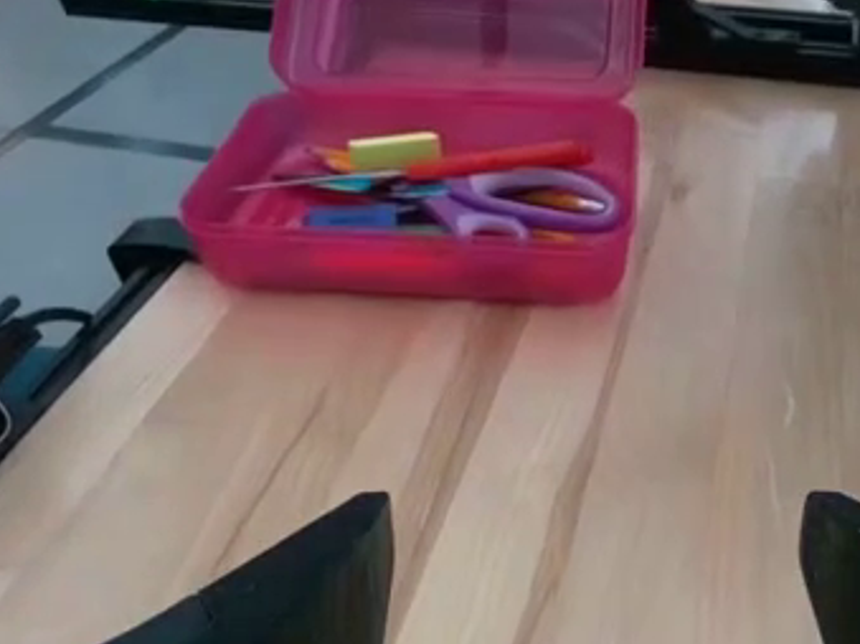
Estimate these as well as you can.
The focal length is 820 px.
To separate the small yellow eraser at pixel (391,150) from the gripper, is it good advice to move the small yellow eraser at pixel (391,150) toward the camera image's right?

No

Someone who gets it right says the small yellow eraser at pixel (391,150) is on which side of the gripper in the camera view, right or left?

Left

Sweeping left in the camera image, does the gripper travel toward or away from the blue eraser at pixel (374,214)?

Toward

